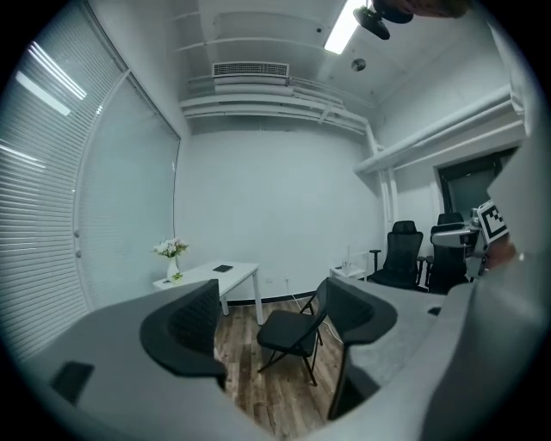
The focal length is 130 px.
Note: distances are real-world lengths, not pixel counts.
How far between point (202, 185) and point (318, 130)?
7.255ft

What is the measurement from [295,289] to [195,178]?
2.26 meters

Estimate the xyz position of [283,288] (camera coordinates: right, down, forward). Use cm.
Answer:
(13.7, 105.7, 178.9)

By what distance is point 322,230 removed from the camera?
1.93 m

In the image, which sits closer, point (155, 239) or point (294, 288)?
point (155, 239)

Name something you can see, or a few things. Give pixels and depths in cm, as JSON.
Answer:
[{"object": "chair", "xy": [288, 332], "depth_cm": 75.8}]

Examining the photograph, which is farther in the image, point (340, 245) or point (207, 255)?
point (340, 245)

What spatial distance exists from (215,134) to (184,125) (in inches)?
20.07

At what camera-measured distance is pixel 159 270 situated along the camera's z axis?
1021 millimetres

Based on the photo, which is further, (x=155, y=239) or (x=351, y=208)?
(x=351, y=208)

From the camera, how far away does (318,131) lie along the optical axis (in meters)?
2.05

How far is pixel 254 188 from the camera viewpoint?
1.82 metres

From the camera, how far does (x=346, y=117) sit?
1.76 metres

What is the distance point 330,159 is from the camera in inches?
80.12

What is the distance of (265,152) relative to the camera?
188.5cm

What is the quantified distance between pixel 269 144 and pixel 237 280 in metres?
1.94

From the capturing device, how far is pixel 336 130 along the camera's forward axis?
2.12 m

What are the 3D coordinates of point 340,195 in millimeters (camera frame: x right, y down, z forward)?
(1102, -372, 2012)
